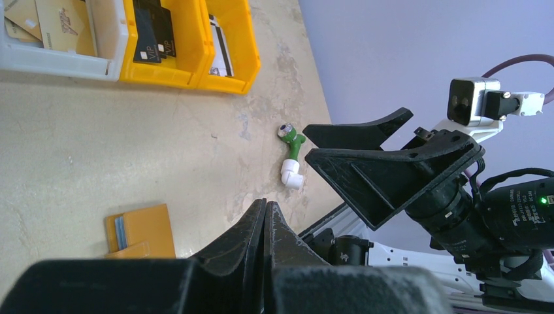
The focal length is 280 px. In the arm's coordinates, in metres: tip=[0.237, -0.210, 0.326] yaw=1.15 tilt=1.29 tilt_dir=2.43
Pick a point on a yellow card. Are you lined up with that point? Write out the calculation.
Yellow card: at (60, 22)
Spot straight below the gripper: (95, 232)
Offset right in the picture ≈ -0.095 m
Offset up in the picture ≈ 0.246 m
Picture right, in the arm's axes = (cos(yaw), sin(yaw)) = (cos(1.15), sin(1.15)) = (0.408, 0.913)
Picture up, in the arm's axes = (-sin(yaw), cos(yaw)) = (-0.913, 0.408)
Move = offset right × picture right + offset up × picture up = -0.095 × (0.408, 0.913) + 0.246 × (-0.913, 0.408) = (-0.263, 0.014) m
Target = tip + move = (0.237, -0.210) + (-0.263, 0.014) = (-0.026, -0.196) m
Length of the move = √((-0.263)² + 0.014²) = 0.263 m
Lined up (within 0.02 m)? 0.263 ≥ 0.02, so no
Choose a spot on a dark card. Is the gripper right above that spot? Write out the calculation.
Dark card: at (147, 53)
Spot straight below the gripper: (95, 232)
Offset right in the picture ≈ 0.010 m
Offset up in the picture ≈ 0.262 m
Picture right, in the arm's axes = (cos(yaw), sin(yaw)) = (cos(1.15), sin(1.15)) = (0.408, 0.913)
Picture up, in the arm's axes = (-sin(yaw), cos(yaw)) = (-0.913, 0.408)
Move = offset right × picture right + offset up × picture up = 0.010 × (0.408, 0.913) + 0.262 × (-0.913, 0.408) = (-0.235, 0.116) m
Target = tip + move = (0.237, -0.210) + (-0.235, 0.116) = (0.002, -0.094) m
Length of the move = √((-0.235)² + 0.116²) = 0.262 m
Lined up (within 0.02 m)? 0.262 ≥ 0.02, so no
